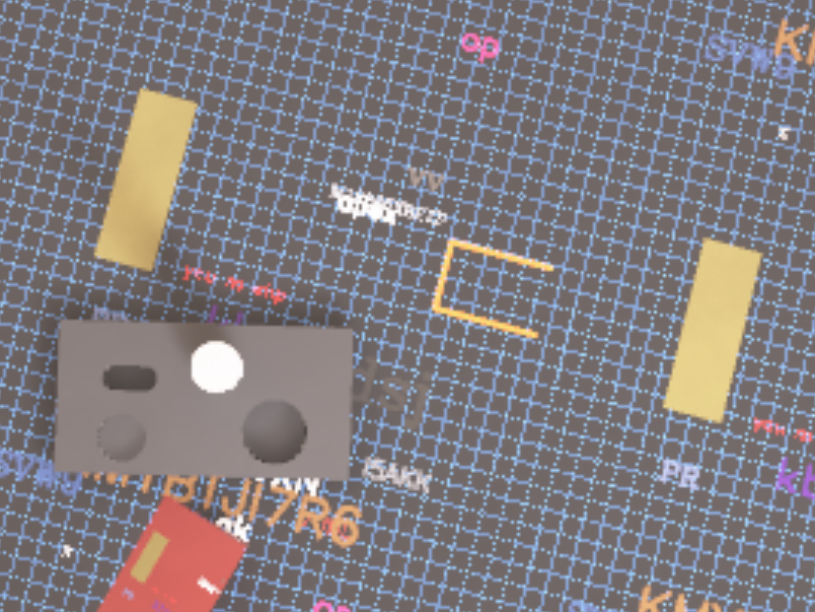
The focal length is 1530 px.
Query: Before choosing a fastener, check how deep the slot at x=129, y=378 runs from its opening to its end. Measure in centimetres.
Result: Approximately 1.1 centimeters
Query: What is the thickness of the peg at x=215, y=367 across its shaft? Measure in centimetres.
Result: Approximately 2.2 centimeters
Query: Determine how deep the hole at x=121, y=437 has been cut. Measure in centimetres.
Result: Approximately 0.4 centimeters
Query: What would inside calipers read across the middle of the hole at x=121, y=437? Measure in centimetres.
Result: Approximately 2.3 centimeters
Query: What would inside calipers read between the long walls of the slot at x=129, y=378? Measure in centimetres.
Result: Approximately 1.2 centimeters
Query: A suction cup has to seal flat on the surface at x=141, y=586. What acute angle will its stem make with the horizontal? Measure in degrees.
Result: Approximately 64 degrees
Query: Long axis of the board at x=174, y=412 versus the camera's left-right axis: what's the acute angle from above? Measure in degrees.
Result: Approximately 1 degree
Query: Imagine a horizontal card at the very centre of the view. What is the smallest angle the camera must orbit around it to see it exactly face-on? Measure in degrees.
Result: Approximately 6 degrees
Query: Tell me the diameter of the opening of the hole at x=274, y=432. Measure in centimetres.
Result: Approximately 3.2 centimeters
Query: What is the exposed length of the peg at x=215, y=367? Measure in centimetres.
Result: Approximately 6.9 centimeters
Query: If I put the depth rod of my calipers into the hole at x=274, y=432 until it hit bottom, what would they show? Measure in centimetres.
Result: Approximately 1.2 centimeters
